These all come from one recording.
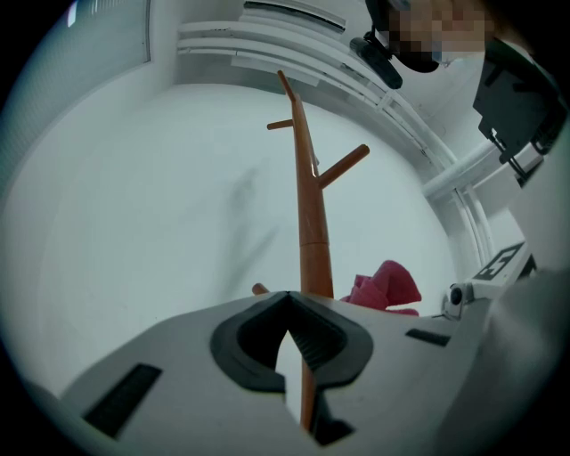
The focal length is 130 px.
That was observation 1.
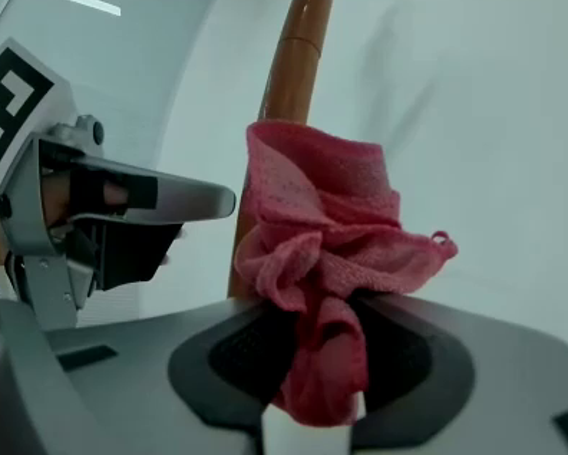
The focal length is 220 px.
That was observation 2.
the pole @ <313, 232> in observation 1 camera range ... 138 mm.
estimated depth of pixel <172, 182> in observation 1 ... 342 mm.
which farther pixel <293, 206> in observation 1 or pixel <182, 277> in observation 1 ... Pixel <293, 206> in observation 1.
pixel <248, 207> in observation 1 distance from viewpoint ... 394 mm.
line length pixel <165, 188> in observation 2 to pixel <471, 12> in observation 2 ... 488 mm.
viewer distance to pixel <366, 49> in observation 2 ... 338 mm.
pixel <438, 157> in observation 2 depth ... 248 mm.
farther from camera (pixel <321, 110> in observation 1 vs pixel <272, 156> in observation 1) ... Pixel <321, 110> in observation 1.
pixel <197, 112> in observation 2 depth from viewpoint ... 919 mm.
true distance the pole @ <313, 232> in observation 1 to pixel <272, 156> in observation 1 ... 486 mm.
